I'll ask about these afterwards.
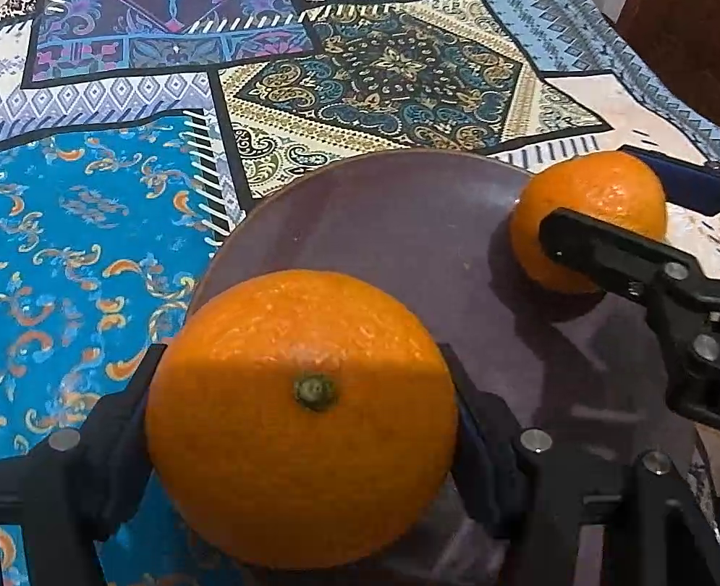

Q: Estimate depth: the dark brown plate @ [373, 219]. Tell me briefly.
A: About 0.17 meters from the camera.
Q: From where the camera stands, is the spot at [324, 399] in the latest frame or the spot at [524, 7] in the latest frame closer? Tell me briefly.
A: Should be the spot at [324, 399] in the latest frame.
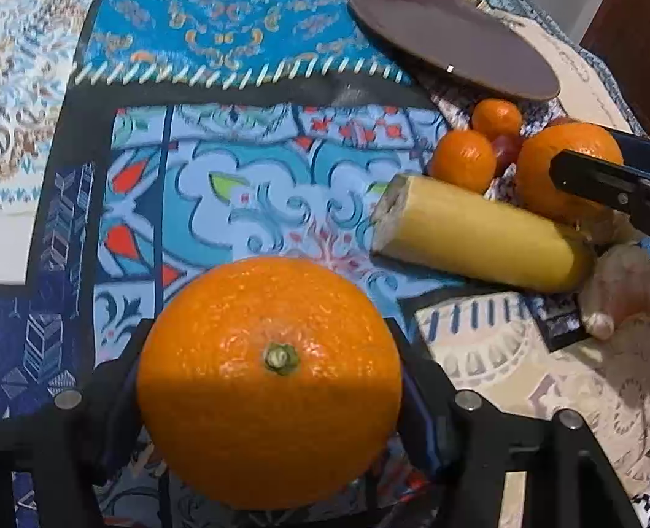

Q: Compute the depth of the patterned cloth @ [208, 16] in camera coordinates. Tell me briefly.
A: Somewhere near 0.22 meters.
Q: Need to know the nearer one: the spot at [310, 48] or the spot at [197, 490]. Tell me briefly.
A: The spot at [197, 490] is closest.
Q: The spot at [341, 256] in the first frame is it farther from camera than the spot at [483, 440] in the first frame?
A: Yes.
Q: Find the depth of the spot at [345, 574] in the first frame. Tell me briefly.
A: Estimated at 0.11 meters.
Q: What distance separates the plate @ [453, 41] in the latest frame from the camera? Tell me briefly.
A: Around 0.28 meters.
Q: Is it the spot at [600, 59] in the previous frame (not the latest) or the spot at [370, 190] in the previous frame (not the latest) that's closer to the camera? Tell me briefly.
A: Pretty sure it's the spot at [370, 190] in the previous frame (not the latest).
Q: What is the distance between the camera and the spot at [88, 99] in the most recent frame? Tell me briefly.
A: 0.17 meters, roughly.
